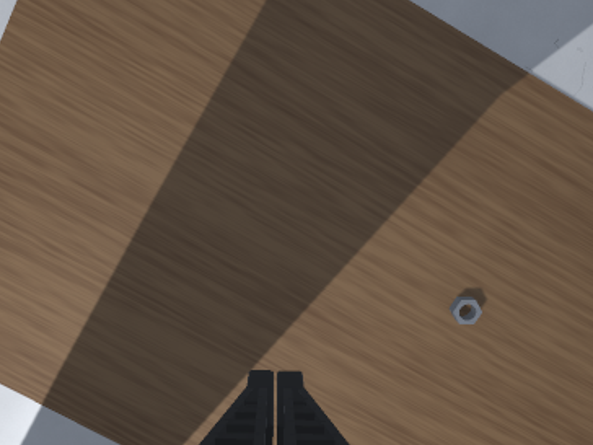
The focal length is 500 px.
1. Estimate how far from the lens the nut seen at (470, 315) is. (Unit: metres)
Approximately 0.262 m.
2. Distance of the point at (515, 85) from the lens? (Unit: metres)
Approximately 0.249 m.
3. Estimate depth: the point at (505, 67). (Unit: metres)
Approximately 0.247 m.
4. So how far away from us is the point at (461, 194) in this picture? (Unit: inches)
Approximately 10.1 in.
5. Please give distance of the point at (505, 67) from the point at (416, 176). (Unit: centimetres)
Approximately 6.5 cm.
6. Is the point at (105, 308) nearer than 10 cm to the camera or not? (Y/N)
N.
